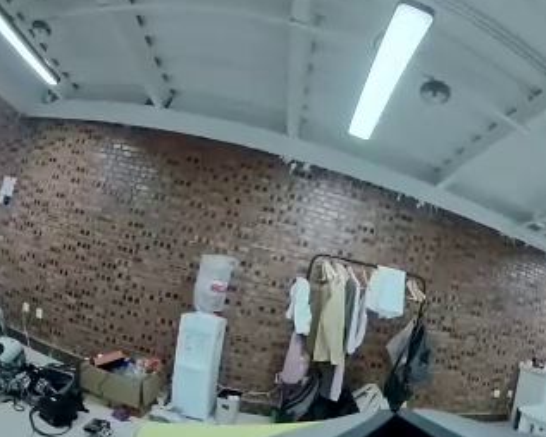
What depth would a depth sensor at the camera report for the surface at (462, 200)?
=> It's roughly 2.51 m from the lens.
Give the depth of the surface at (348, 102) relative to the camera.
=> It's roughly 2.35 m from the lens.
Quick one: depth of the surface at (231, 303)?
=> The surface at (231, 303) sits about 2.39 m away.
